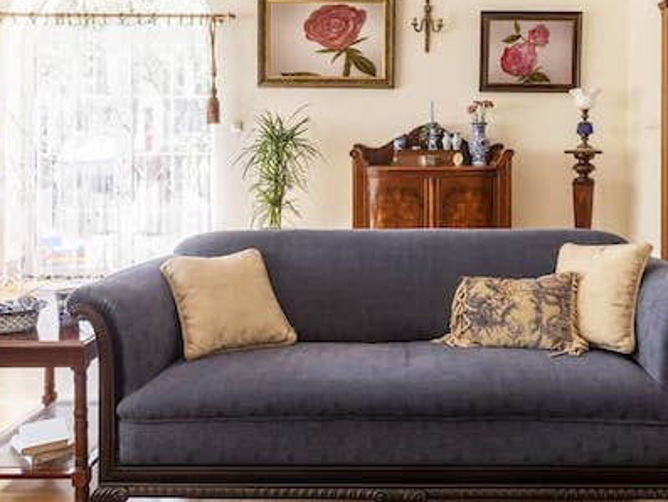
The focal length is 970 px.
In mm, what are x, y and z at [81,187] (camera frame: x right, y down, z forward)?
(-1988, -500, 7877)

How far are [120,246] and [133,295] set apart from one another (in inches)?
205

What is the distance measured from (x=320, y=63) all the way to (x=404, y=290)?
451cm

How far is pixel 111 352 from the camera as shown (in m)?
2.65

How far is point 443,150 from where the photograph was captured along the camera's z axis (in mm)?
7212

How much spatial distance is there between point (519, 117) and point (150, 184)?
296cm

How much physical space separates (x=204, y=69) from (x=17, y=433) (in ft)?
15.9

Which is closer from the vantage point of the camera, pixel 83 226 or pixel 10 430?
pixel 10 430

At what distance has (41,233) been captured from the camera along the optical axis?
25.9 feet

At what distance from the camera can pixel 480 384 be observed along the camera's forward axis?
2.57m

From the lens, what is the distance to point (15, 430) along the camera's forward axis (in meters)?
3.38

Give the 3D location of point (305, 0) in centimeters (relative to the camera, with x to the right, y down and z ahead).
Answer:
(-21, -190, 743)

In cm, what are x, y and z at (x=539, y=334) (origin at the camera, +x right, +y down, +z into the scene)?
(63, 25, 292)

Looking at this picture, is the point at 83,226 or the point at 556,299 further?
the point at 83,226

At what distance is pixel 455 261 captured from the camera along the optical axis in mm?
3264

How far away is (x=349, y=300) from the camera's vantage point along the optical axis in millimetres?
3239

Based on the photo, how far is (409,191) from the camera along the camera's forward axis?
22.6 feet

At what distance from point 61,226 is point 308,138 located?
211 centimetres

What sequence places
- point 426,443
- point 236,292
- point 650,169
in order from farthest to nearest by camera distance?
point 650,169 → point 236,292 → point 426,443

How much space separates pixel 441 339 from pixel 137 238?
16.8ft

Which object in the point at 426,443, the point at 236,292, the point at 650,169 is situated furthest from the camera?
the point at 650,169

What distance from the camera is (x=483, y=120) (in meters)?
7.11

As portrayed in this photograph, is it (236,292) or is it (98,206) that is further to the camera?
(98,206)
